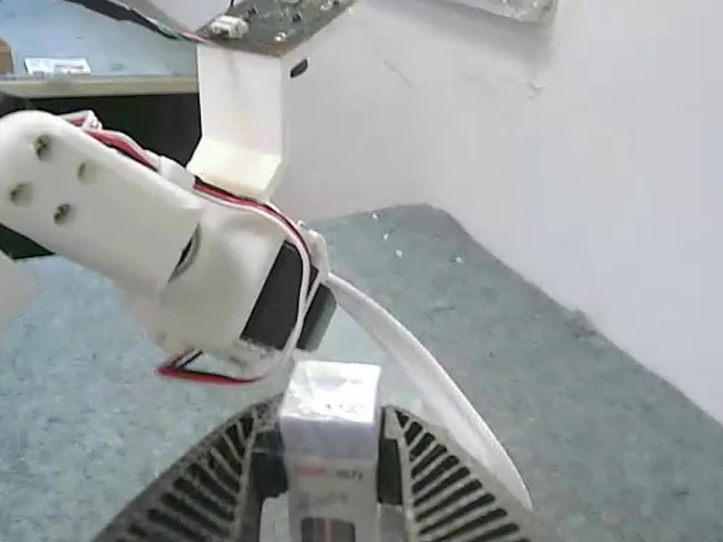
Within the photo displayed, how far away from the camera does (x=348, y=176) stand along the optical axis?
99.9 cm

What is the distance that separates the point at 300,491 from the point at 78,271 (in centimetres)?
52.7

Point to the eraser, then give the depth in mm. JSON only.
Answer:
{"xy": [330, 491], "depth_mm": 121}

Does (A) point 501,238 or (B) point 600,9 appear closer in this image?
(B) point 600,9

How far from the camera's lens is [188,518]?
0.303 feet

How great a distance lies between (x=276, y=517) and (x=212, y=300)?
24.1cm

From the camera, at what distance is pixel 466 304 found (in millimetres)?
618

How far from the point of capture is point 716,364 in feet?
1.69

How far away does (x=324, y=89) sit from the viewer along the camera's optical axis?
40.60 inches

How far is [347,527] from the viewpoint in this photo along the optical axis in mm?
125

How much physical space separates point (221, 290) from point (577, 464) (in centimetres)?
35.5

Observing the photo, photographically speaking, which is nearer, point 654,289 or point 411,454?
point 411,454

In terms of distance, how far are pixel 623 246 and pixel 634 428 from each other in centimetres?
17.2

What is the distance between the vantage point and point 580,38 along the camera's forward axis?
595 mm

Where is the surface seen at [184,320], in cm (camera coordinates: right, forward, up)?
(-5.2, 19.0, -1.5)

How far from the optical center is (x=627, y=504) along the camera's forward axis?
16.75 inches

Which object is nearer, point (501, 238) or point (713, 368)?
point (713, 368)

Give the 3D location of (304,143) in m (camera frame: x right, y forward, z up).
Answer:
(-0.098, 1.113, 0.221)
